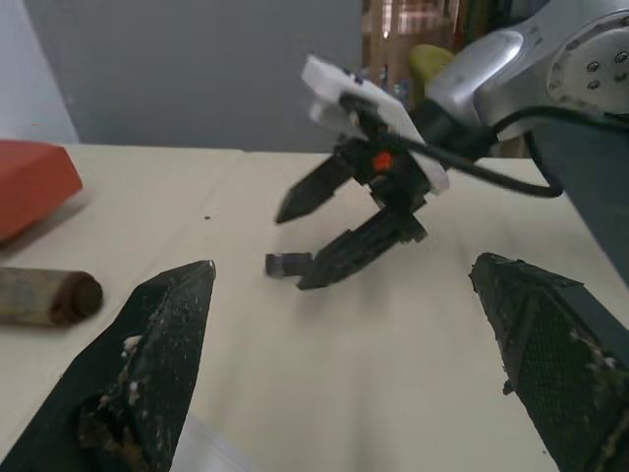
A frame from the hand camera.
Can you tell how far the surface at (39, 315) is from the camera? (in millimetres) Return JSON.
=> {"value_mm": 283}
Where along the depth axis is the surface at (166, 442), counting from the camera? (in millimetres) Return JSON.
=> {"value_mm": 68}
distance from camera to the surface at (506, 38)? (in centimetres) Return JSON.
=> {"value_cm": 23.4}
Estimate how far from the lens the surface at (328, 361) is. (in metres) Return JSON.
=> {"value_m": 0.250}
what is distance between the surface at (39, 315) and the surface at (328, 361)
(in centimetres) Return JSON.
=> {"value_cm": 21.6}
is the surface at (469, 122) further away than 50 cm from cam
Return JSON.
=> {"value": false}
